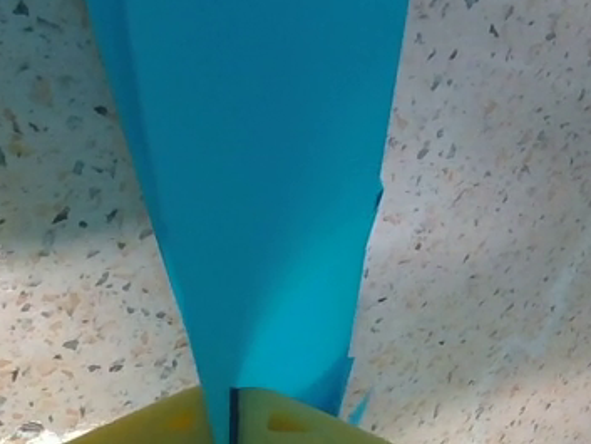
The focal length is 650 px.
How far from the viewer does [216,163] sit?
113mm

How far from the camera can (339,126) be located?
13.0 cm

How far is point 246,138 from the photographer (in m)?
0.115

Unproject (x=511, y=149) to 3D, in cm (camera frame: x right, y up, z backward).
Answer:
(5.5, 1.9, -17.2)

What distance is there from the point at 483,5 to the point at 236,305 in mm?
82

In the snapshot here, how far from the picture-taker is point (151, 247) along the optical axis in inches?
4.76

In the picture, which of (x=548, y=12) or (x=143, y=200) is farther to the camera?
(x=548, y=12)

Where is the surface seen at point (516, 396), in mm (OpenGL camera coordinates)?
(79, -62, -248)

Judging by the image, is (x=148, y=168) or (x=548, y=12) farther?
(x=548, y=12)

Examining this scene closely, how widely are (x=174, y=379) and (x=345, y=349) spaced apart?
0.049 meters

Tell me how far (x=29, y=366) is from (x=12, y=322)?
1.1 cm

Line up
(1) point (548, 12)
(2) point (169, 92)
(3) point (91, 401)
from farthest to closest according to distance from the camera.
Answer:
1. (1) point (548, 12)
2. (3) point (91, 401)
3. (2) point (169, 92)

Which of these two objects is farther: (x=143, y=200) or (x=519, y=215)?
(x=519, y=215)

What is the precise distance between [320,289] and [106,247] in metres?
0.054

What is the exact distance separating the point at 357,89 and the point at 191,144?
38 millimetres

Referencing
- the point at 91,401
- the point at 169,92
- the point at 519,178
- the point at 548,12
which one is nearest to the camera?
the point at 169,92

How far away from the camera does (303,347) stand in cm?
15.7

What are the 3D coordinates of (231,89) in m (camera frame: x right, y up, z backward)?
(-0.011, 0.022, -0.109)

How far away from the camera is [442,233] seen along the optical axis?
17.3cm

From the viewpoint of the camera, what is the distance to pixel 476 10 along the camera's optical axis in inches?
5.53

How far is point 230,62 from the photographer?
0.107m

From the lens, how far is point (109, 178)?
109 mm
